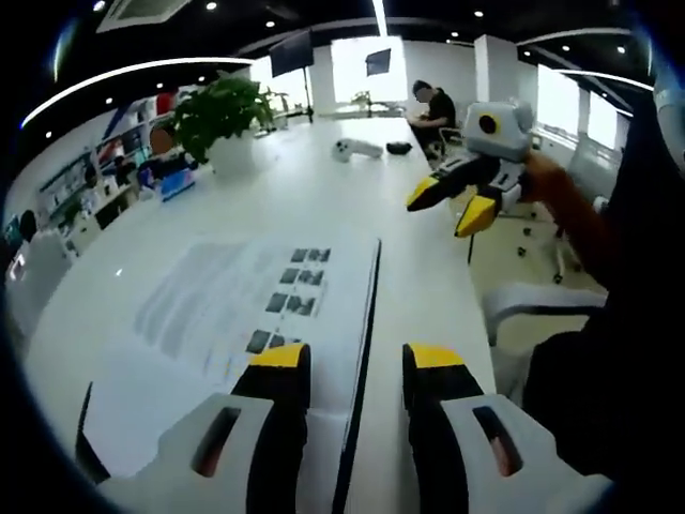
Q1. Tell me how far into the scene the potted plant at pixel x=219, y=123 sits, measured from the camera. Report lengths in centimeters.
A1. About 44.8 centimeters from the camera.

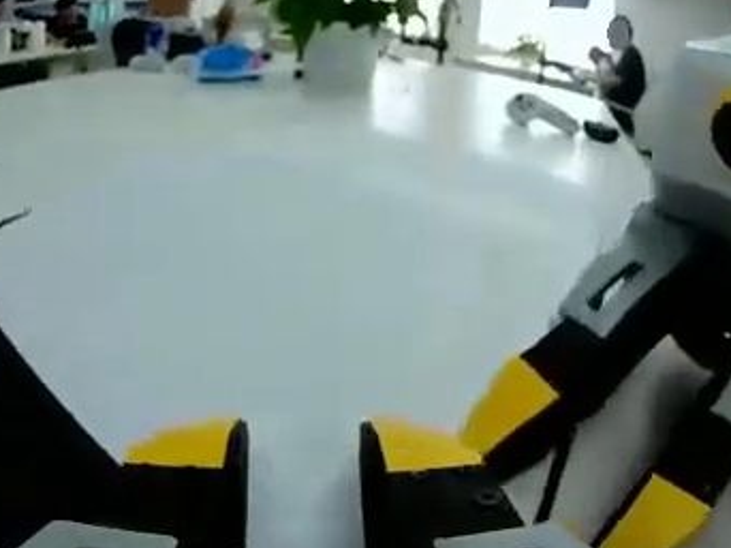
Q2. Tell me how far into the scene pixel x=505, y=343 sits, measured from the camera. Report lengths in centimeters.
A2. About 18.9 centimeters from the camera.

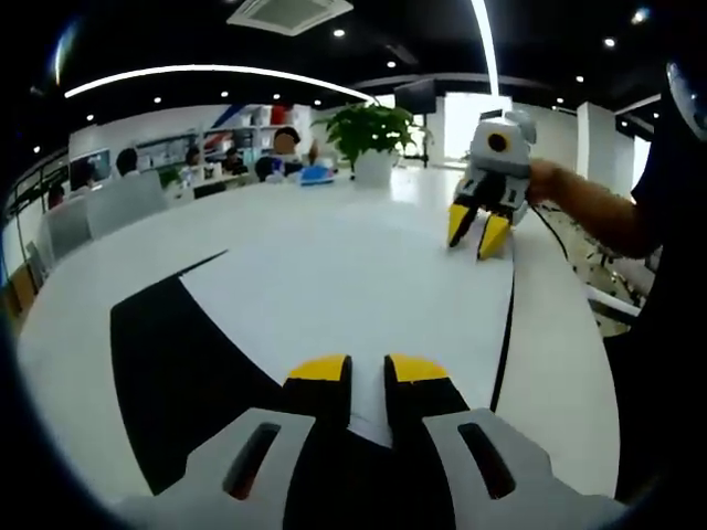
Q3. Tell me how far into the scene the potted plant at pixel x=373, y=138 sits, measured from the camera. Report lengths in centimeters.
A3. About 70.4 centimeters from the camera.

